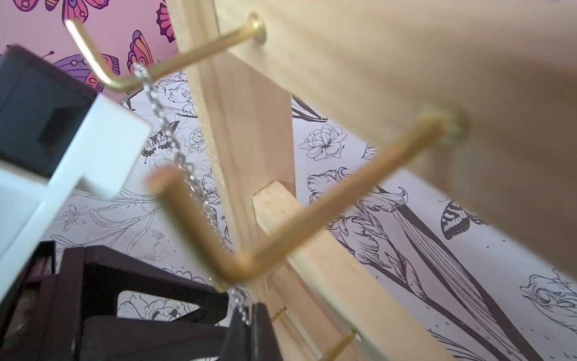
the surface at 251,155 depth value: 12.6 cm.
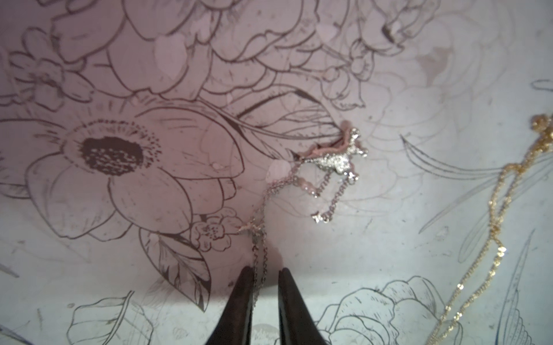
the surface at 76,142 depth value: 7.3 cm.
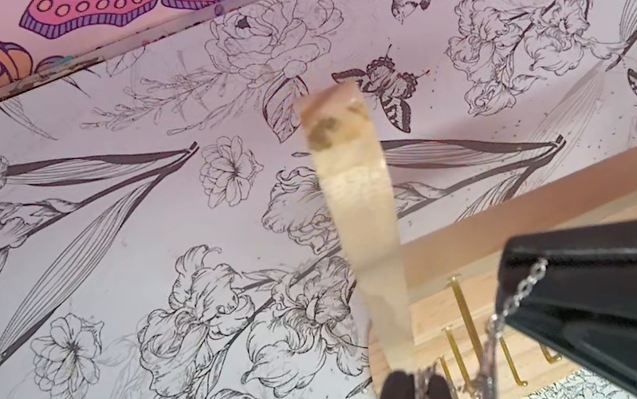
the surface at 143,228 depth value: 50.9 cm.
